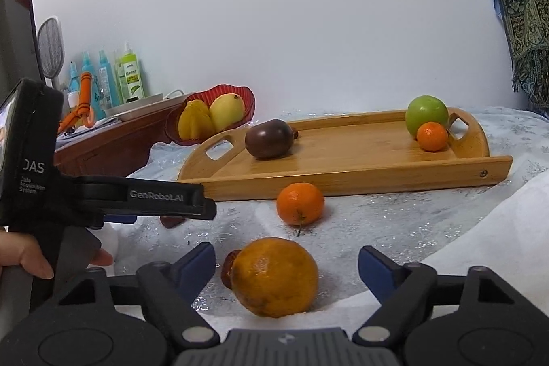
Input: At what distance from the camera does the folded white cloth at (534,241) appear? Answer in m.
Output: 0.158
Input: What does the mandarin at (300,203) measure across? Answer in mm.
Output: 40
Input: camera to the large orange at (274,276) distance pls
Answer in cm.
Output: 15.4
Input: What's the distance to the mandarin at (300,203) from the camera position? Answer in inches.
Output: 9.5
